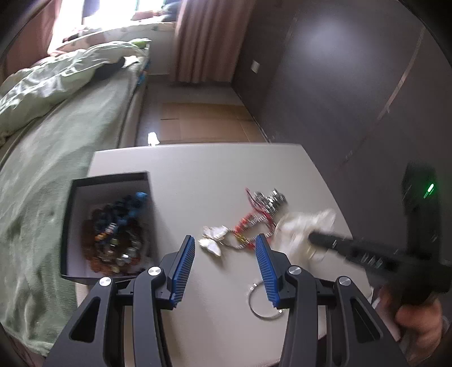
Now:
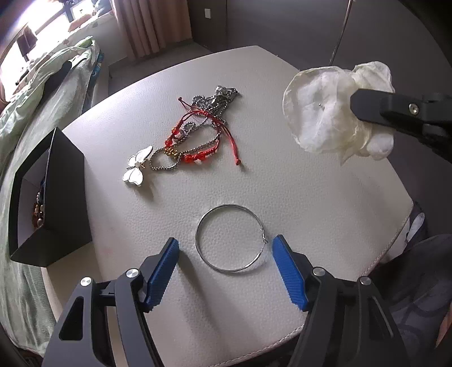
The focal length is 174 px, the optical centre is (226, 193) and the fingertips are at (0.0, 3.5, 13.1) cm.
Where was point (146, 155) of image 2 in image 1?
[223, 235]
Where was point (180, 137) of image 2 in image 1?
[246, 227]
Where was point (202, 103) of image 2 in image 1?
[262, 201]
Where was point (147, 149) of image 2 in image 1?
[222, 229]
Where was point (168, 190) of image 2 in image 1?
[234, 263]
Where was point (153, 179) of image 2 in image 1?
[224, 252]
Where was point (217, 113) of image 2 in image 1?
[272, 215]
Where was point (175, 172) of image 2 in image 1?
[240, 252]
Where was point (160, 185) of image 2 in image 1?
[229, 258]
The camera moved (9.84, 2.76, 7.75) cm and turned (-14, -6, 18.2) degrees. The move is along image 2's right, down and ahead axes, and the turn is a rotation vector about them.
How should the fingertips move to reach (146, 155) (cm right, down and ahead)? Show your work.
In image 1: (223, 235)
Lens distortion: too large to triangulate
Estimated depth ≈ 14.3 cm
Right of the camera ≈ -7.2 cm
Down from the camera ≈ -3.4 cm
Offset = (right, down, depth) - fingertips = (-7.2, -3.4, 14.3) - (0.0, 3.5, 13.1) = (-7.2, -6.9, 1.2) cm
If I closed now, would that point be between the fingertips? no
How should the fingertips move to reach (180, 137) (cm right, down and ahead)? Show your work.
In image 1: (246, 227)
Lens distortion: small
With the camera's turn undone = (246, 227) rotated by (14, 6, -18.2) degrees = (267, 174)
Parallax in x = 267 - 180 = 87 px
Pixels from centre = 267 - 226 = 41 px
Depth = (focal length × move right - pixels from centre × move ahead) / parallax = (174 × 9.84 - 41 × 7.75) / 87 = (1712.16 - 317.75) / 87 = 1394.41 / 87 = 16.0 cm
Right of the camera ≈ -4.5 cm
Down from the camera ≈ -5.4 cm
Offset = (right, down, depth) - fingertips = (-4.5, -5.4, 16.0) - (0.0, 3.5, 13.1) = (-4.5, -8.9, 2.9) cm
If I closed now, would that point be between the fingertips? no
